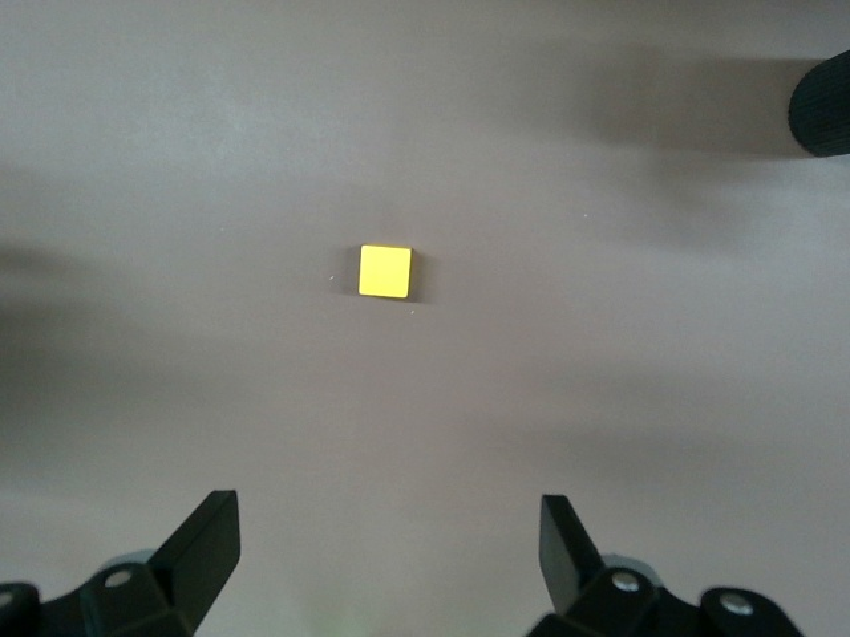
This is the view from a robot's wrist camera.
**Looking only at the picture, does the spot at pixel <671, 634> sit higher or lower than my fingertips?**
The spot at pixel <671, 634> is lower in the picture.

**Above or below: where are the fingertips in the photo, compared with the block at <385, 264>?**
In the photo, the fingertips are below the block at <385, 264>.

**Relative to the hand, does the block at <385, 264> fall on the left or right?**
From what I can see, left.

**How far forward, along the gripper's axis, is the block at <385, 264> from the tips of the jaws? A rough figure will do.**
About 37 centimeters, forward only.

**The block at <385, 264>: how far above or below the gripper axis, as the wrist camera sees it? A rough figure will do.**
7 centimeters up in the wrist view.

